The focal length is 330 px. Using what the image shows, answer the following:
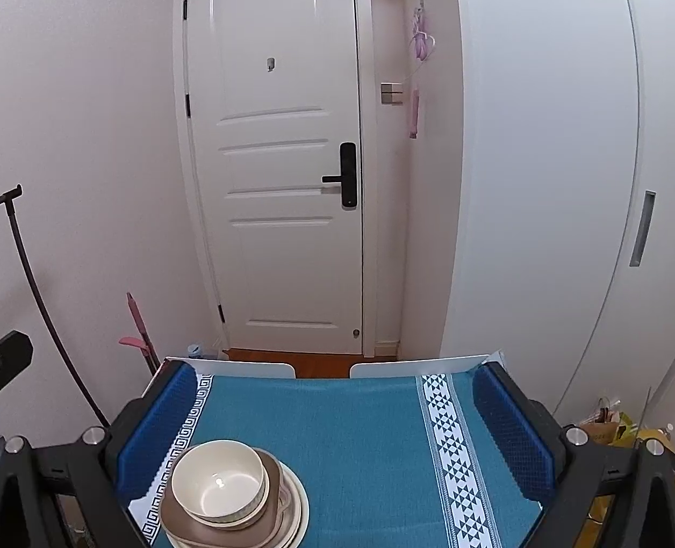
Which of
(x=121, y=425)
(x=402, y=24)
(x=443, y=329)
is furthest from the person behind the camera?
(x=402, y=24)

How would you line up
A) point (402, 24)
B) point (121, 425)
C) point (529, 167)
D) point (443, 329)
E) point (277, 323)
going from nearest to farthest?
1. point (121, 425)
2. point (529, 167)
3. point (443, 329)
4. point (402, 24)
5. point (277, 323)

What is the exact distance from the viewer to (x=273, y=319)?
1.700 meters

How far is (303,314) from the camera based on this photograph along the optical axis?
5.481 ft

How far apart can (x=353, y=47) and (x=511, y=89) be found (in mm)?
898

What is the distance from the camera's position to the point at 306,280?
1578mm

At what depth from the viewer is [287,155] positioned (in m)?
1.334

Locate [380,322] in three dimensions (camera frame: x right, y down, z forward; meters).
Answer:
(0.222, 0.250, 1.681)

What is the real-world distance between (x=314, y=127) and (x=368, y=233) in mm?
526

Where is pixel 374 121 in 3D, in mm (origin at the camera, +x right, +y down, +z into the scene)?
(156, -625, 1249)

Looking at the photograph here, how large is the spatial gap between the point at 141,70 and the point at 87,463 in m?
1.422

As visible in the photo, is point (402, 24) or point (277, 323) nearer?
point (402, 24)

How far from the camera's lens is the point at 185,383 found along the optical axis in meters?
0.099

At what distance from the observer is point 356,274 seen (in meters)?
1.554

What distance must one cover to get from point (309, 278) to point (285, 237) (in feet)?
0.753

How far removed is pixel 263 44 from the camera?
3.655 ft

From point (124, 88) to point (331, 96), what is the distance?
0.823 meters

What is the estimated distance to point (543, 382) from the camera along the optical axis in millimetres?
797

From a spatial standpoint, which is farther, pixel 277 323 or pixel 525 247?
pixel 277 323

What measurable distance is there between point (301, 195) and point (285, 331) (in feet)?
2.393

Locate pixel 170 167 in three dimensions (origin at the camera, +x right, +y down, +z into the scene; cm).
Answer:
(-73.1, -46.6, 126.3)

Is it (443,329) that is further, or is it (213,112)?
(213,112)

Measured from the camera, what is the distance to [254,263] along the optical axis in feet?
5.106
